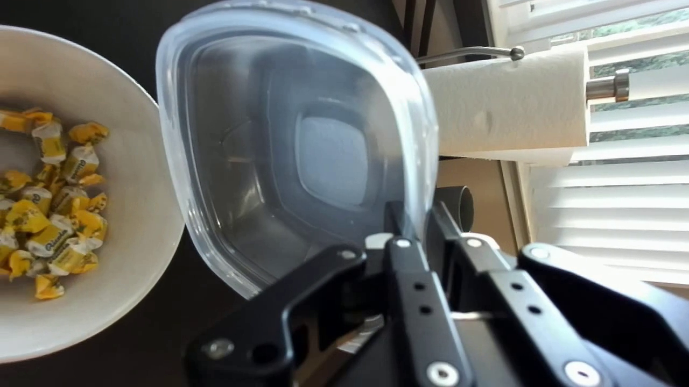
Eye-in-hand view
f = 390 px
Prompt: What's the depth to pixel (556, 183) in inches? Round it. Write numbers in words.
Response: Forty-one inches

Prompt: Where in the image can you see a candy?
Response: (51, 225)

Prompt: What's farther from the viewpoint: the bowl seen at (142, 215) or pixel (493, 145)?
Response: Pixel (493, 145)

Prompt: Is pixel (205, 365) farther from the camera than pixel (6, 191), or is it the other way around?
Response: Pixel (6, 191)

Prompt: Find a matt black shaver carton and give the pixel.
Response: Not visible

